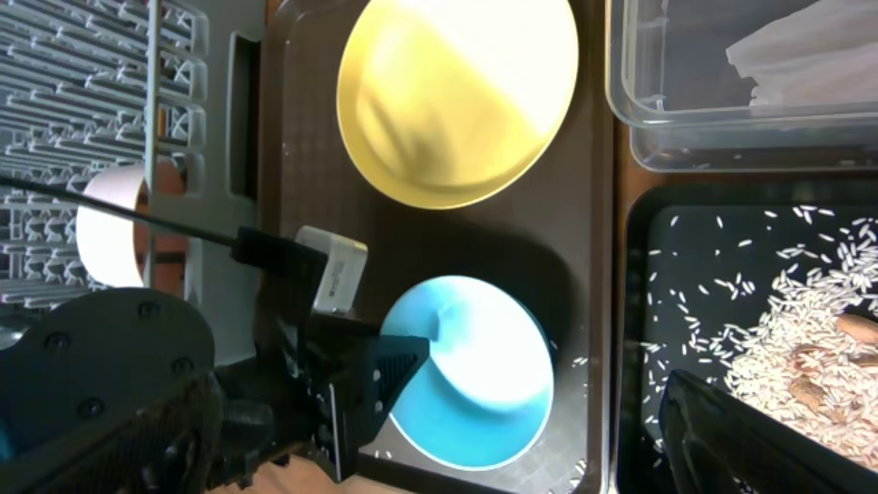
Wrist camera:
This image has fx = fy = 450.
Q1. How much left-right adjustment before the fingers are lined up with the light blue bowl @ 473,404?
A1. Estimate: 2.7 cm right.

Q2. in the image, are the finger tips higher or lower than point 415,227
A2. The finger tips are lower in the image.

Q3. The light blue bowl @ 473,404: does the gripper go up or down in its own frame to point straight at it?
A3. Go down.

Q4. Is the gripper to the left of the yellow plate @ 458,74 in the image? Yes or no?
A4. Yes.

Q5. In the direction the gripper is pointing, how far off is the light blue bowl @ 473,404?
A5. About 17.0 cm, forward only.

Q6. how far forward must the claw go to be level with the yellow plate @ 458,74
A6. Roughly 27.6 cm ahead of the tips.

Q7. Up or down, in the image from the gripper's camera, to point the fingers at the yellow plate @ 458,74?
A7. I'd say up.

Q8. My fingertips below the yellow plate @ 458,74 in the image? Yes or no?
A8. Yes.

